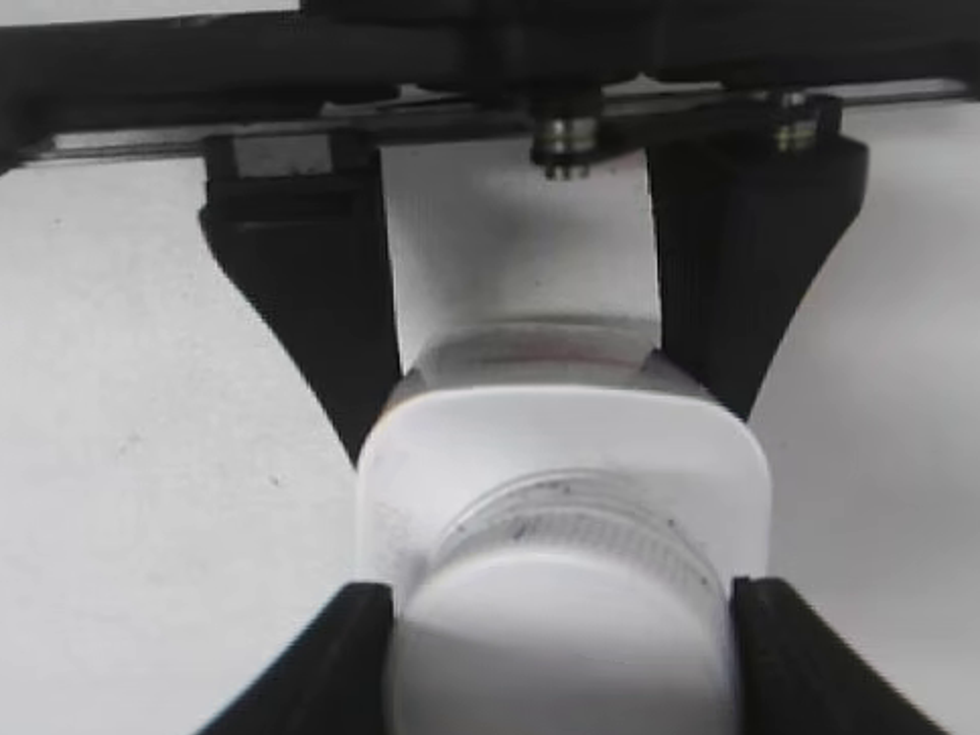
Operator: Please estimate the fingertips' distance from the white cap at pixel (561,721). Tell me briefly.
Robot: That's about 2.7 cm.
